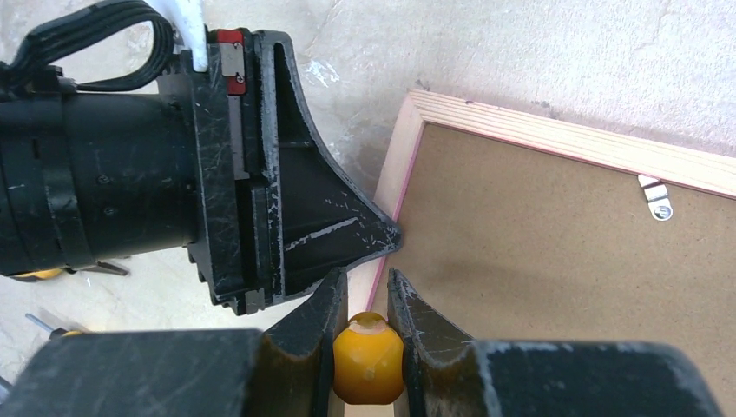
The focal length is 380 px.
point x=73, y=40 depth from viewpoint:
9.3cm
extra depth of point x=297, y=269 over the small yellow tool handle near x=368, y=356:
7.8cm
closer to viewer point x=430, y=20 vs point x=14, y=265:
point x=14, y=265
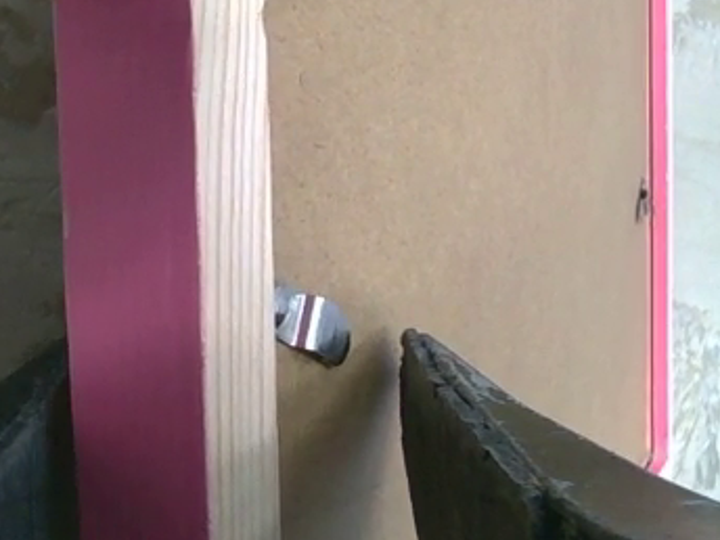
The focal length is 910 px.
the board near x=469, y=42 depth from viewpoint:
19.1cm
extra depth of point x=718, y=346 over point x=478, y=114:
26.7cm
closer to viewer point x=365, y=185 vs point x=503, y=149:
point x=365, y=185
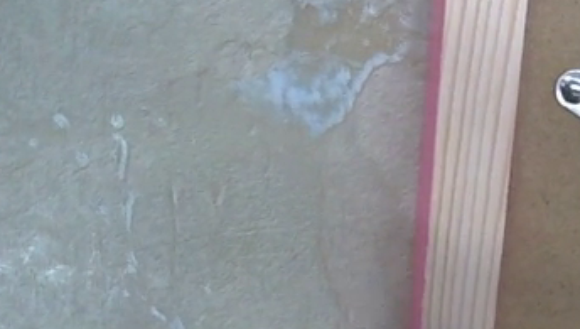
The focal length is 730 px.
point x=479, y=323 depth from viewpoint:
14.5cm
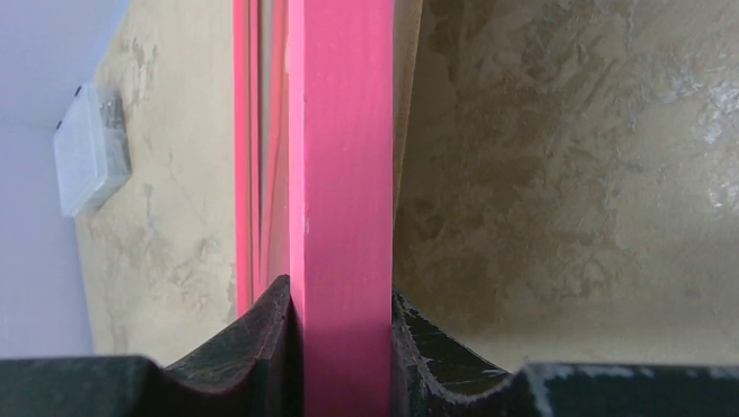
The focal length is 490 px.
the pink bar near x=342, y=152 depth from viewpoint:
9.8cm
